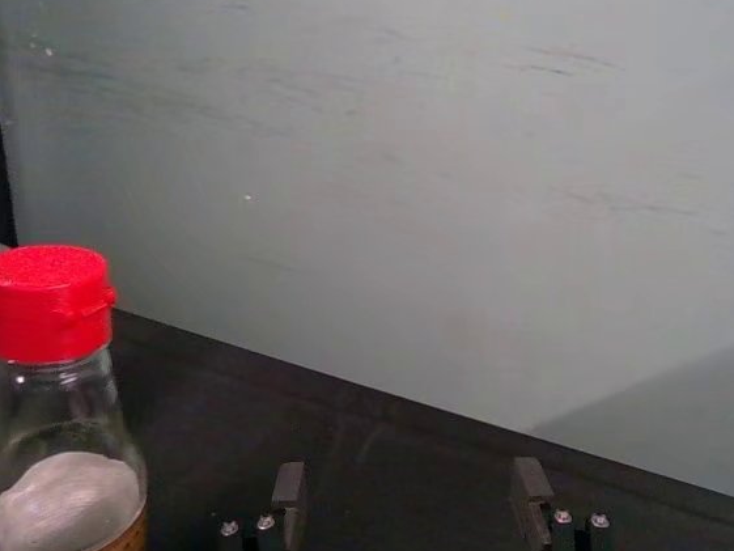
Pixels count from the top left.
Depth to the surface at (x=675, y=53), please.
55.0 centimeters

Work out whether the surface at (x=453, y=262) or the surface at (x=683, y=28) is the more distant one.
the surface at (x=453, y=262)

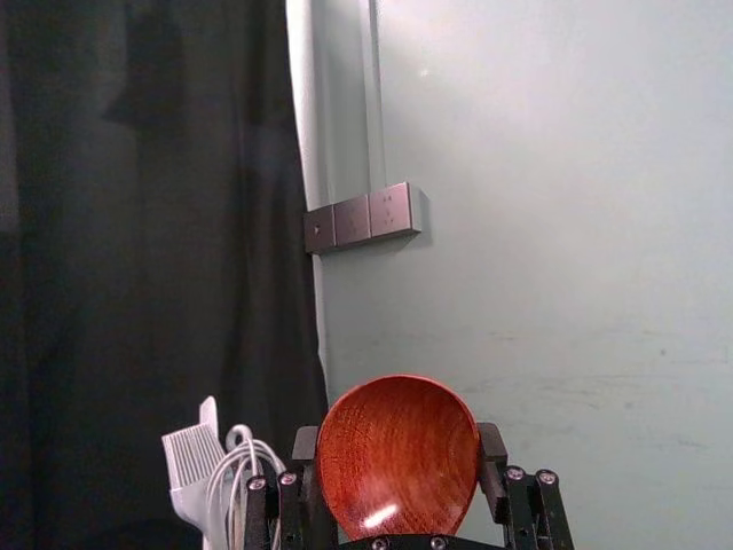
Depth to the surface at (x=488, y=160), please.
75.8 centimeters

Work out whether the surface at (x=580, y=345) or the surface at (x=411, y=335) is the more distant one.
the surface at (x=411, y=335)

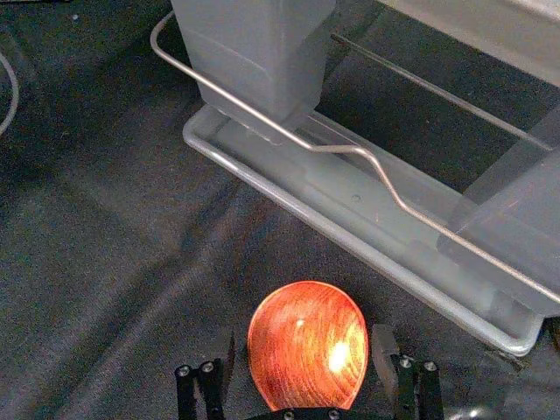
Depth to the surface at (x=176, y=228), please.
21.5 centimeters

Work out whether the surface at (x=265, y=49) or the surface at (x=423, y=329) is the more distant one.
the surface at (x=423, y=329)

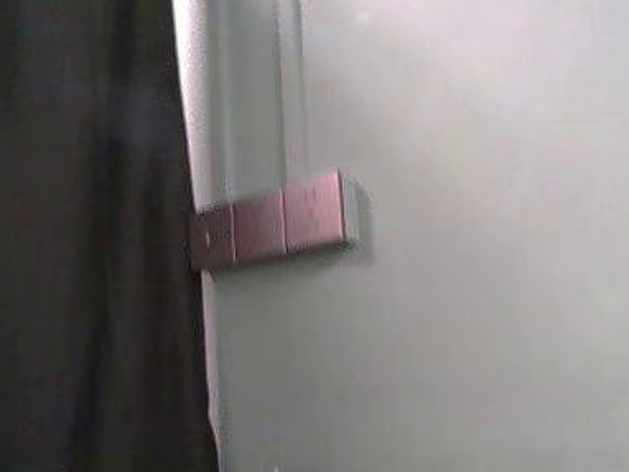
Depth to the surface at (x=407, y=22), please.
84.7 centimeters

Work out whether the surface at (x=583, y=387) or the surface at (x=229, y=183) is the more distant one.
the surface at (x=229, y=183)

